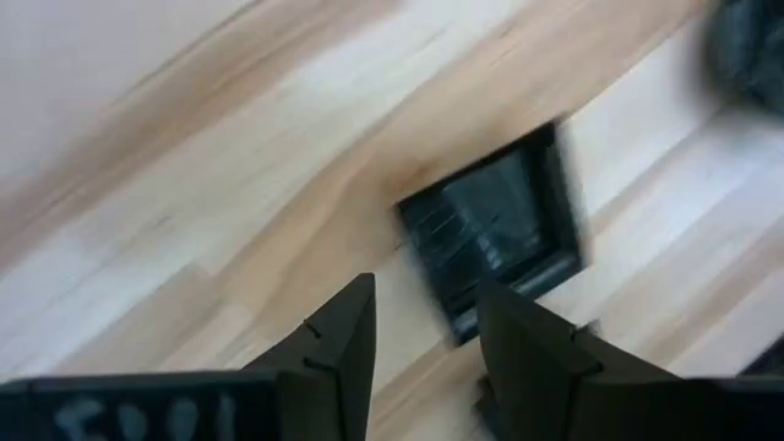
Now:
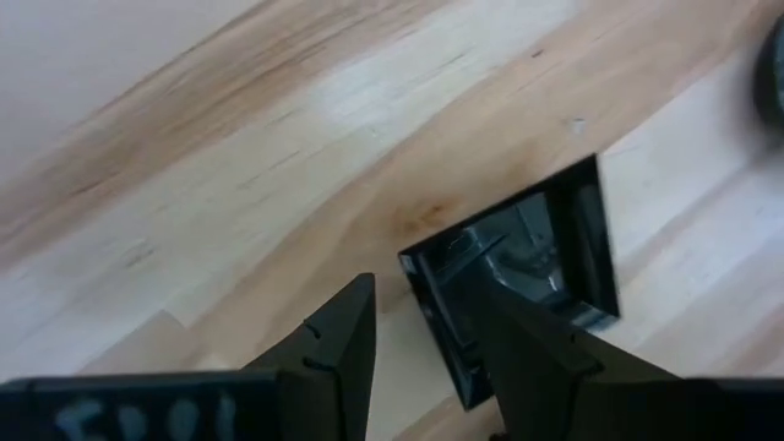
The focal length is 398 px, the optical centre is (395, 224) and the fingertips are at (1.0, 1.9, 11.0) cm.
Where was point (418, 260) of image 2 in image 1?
[407, 214]
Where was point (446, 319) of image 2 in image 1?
[434, 267]
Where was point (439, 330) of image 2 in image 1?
[427, 277]
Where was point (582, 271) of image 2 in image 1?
[556, 222]
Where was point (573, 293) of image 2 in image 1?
[547, 242]
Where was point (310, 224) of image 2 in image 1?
[310, 188]
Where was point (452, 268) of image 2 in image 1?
[437, 221]
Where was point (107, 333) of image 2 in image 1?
[138, 287]
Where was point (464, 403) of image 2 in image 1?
[453, 344]
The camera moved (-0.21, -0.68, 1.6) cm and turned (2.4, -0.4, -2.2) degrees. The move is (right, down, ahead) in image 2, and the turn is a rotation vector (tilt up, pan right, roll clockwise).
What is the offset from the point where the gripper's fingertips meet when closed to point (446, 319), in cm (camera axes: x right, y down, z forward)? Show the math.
Match in image 1: (434, 267)
Lens distortion: small
Corrected for the turn = (434, 267) rotated by (-2.4, 0.4, 2.2) degrees = (435, 286)
Shift in y = 286 − 319 = -33 px
Pixels from centre = 286 − 224 = 62 px
Depth = (focal length × move down − pixels from centre × move ahead) / shift = (398 × (-0.68) − 62 × 1.6) / (-33) = (-270.64 − 99.2) / (-33) = -369.84 / (-33) = 11.2 cm
Right of the camera = (x − centre x) × depth / focal length = (446 − 395) × 11.2 / 398 = 1.4 cm
Down from the camera = (y − centre y) × depth / focal length = (319 − 224) × 11.2 / 398 = 2.7 cm
Offset = (right, down, depth) − fingertips = (1.4, 2.7, 11.2) − (1.0, 1.9, 11.0) = (0.4, 0.8, 0.2) cm
If I closed now, would that point be between the fingertips? yes
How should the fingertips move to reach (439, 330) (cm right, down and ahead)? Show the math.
Match in image 1: (427, 277)
Lens distortion: small
Corrected for the turn = (427, 277) rotated by (-2.4, 0.4, 2.2) degrees = (428, 295)
Shift in y = 295 − 330 = -35 px
Pixels from centre = 295 − 224 = 71 px
Depth = (focal length × move down − pixels from centre × move ahead) / shift = (398 × (-0.68) − 71 × 1.6) / (-35) = (-270.64 − 113.6) / (-35) = -384.24 / (-35) = 11.0 cm
Right of the camera = (x − centre x) × depth / focal length = (439 − 395) × 11.0 / 398 = 1.2 cm
Down from the camera = (y − centre y) × depth / focal length = (330 − 224) × 11.0 / 398 = 2.9 cm
Offset = (right, down, depth) − fingertips = (1.2, 2.9, 11.0) − (1.0, 1.9, 11.0) = (0.2, 1.0, 0.0) cm
If I closed now, would that point be between the fingertips? yes
